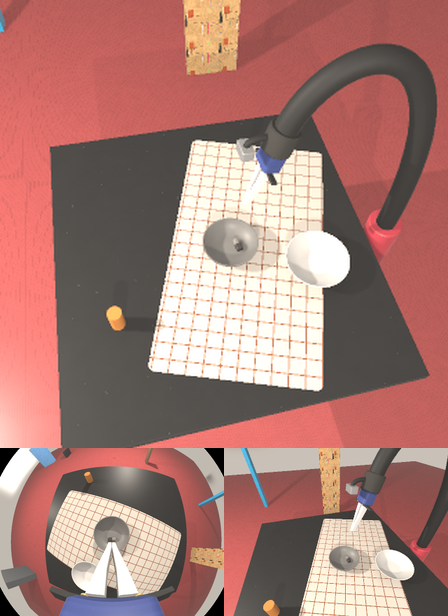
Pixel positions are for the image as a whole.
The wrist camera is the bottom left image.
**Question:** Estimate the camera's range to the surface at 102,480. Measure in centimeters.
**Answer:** Estimated at 36.5 centimeters.

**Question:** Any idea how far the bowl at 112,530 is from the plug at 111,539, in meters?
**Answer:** Just about 0.037 meters.

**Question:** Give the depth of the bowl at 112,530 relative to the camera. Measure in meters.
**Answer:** 0.329 meters or so.

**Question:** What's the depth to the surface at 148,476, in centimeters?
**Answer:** I'd estimate 35.5 centimeters.

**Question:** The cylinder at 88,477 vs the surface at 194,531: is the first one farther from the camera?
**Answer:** no

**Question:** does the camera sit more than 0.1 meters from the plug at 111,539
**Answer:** yes

